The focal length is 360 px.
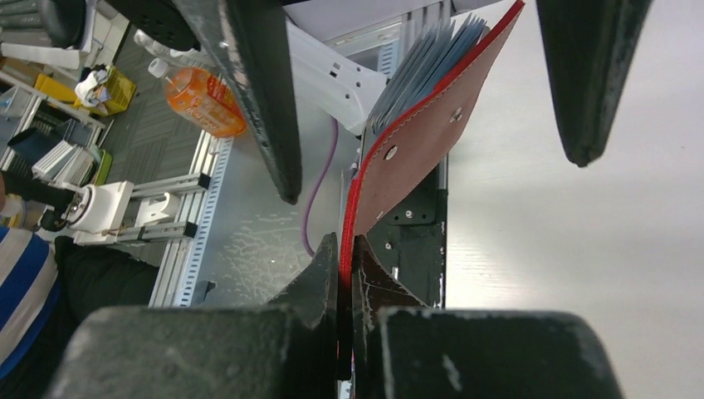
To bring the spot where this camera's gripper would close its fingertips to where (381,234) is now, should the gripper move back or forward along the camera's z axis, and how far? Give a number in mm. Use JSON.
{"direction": "forward", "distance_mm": 359}

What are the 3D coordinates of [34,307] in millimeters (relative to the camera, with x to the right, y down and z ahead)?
(-670, 225, 755)

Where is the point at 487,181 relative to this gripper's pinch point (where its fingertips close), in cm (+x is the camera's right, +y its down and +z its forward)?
(18.2, -4.2, 31.9)

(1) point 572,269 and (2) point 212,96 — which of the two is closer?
(1) point 572,269

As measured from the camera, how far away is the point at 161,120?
2683 mm

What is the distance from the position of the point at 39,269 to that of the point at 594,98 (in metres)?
1.025

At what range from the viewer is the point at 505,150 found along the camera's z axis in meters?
0.472

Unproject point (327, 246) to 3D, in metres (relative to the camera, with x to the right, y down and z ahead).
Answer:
(-0.008, 0.016, 0.127)

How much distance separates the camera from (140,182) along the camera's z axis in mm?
2491

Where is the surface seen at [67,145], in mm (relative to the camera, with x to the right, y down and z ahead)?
(-2163, -426, 2721)

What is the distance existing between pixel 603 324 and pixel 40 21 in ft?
2.387

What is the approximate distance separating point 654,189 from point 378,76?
1.044 feet

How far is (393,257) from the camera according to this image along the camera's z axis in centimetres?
48.8

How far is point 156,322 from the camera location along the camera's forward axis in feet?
0.109

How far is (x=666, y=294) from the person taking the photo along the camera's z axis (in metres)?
0.341

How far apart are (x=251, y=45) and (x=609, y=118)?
0.098m

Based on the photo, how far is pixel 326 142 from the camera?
2.083 ft

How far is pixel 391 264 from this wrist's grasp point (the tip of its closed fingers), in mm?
348

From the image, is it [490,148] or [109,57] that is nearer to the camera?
[490,148]

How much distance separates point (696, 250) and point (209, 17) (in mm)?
455

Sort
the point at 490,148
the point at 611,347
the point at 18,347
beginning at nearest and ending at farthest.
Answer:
the point at 611,347
the point at 490,148
the point at 18,347

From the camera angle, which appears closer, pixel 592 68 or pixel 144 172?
pixel 592 68

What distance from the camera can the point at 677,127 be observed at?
0.386 m

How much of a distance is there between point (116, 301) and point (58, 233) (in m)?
0.217

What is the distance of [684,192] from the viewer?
14.27 inches

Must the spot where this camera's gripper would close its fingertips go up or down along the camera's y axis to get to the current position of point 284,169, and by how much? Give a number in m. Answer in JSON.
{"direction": "up", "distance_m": 0.026}

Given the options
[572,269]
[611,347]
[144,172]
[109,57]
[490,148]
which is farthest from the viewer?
[109,57]
